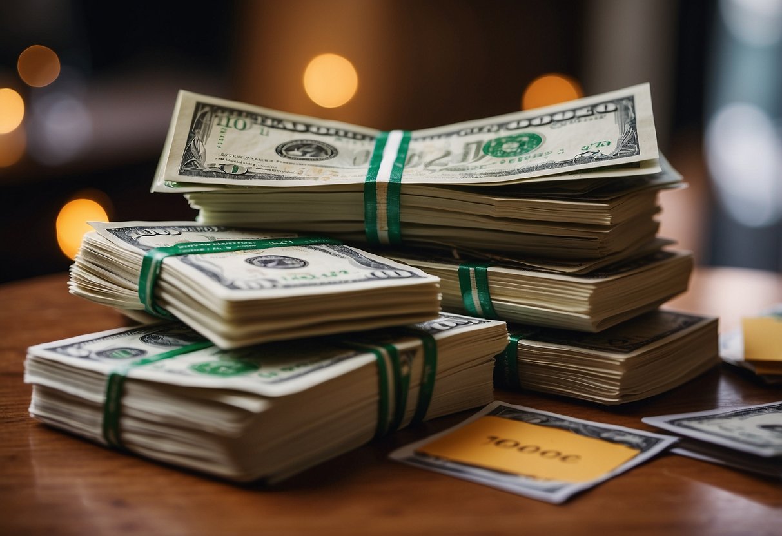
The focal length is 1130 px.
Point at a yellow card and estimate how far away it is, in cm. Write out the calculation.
Pixel: (530, 450)
Opposite edges: (419, 447), (635, 455)
Span in the image = √((635 - 419)² + (455 - 447)²) = 216 px
Physical span ≈ 5.5 cm
Depth = focal length × physical span / span in the image = 1130 × 5.5 / 216 = 28.8 cm
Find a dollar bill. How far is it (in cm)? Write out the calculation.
Pixel: (426, 154)
Opposite edges: (164, 150), (653, 138)
Span in the image = √((653 - 164)² + (150 - 138)²) = 489 px
Physical span ≈ 15.9 cm
Depth = focal length × physical span / span in the image = 1130 × 15.9 / 489 = 36.7 cm
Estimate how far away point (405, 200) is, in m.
0.353
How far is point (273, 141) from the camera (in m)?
0.385
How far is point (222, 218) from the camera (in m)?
0.371
